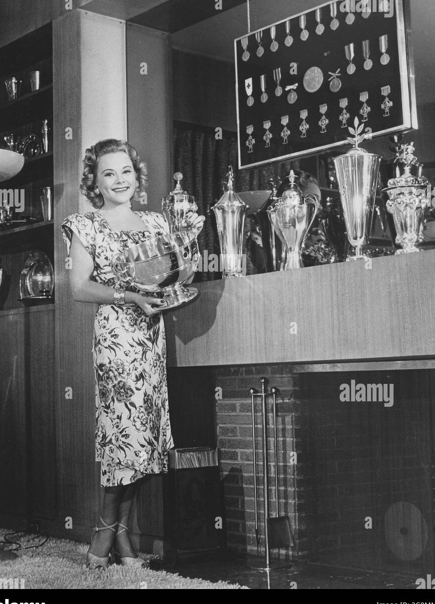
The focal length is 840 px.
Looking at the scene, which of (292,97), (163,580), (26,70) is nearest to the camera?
(163,580)

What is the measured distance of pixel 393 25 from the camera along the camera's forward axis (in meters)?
3.00

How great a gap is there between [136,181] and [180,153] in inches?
62.6

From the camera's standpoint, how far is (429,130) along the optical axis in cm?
389

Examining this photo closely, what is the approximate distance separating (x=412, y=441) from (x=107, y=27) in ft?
7.81

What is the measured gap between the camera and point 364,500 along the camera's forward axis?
3024 mm

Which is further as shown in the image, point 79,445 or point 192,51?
point 192,51

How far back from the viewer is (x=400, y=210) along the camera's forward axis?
9.34 ft

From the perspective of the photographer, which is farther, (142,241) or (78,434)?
(78,434)

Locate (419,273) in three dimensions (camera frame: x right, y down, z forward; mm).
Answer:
(624, -87, 2577)

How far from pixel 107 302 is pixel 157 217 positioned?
0.47 meters

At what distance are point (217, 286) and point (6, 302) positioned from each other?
2000 millimetres

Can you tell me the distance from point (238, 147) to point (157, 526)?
5.41 feet

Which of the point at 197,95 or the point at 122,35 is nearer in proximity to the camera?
the point at 122,35

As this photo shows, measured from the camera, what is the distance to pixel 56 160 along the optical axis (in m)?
3.99

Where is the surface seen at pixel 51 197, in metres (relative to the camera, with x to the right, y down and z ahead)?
(-0.86, -0.54, 4.34)

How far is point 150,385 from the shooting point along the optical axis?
3.08m

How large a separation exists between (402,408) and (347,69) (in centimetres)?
130

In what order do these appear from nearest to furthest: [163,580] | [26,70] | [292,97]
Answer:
[163,580] < [292,97] < [26,70]

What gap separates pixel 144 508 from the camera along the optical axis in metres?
3.55

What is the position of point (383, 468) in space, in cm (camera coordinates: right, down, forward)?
(59, 59, 298)

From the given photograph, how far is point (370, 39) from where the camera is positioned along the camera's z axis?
3.10 meters

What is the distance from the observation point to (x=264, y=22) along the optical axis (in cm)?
461
